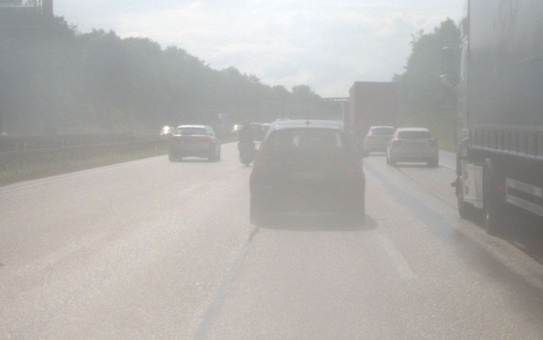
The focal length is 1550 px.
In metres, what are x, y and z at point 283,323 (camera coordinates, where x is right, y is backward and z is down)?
(0.09, -12.08, 1.18)

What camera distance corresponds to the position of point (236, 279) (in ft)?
50.8

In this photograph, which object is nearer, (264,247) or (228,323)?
(228,323)

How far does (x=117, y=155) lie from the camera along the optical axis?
193 ft

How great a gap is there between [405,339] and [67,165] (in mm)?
35609

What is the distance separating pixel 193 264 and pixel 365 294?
353cm

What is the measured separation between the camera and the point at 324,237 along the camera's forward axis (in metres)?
21.3

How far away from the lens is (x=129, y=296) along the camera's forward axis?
46.3 feet

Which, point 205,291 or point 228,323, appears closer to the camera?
point 228,323

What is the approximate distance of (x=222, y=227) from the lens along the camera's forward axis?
23.0 meters

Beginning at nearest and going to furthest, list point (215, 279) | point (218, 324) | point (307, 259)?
point (218, 324)
point (215, 279)
point (307, 259)

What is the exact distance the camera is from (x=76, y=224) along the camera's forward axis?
23.7 metres

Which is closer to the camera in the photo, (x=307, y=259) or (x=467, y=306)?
(x=467, y=306)

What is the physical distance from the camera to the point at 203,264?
17128 millimetres

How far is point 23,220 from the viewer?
24515 mm

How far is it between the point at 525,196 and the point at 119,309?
340 inches

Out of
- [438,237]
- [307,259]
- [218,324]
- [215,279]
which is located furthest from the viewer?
[438,237]

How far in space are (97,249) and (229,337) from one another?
26.2ft

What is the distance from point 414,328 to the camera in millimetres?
11890

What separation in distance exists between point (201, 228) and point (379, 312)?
10.5 metres

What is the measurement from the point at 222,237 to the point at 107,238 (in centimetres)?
154

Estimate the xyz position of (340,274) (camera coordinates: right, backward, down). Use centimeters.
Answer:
(72, -1611, 107)

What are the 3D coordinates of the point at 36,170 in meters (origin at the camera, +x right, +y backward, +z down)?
(-6.29, -41.82, 0.00)
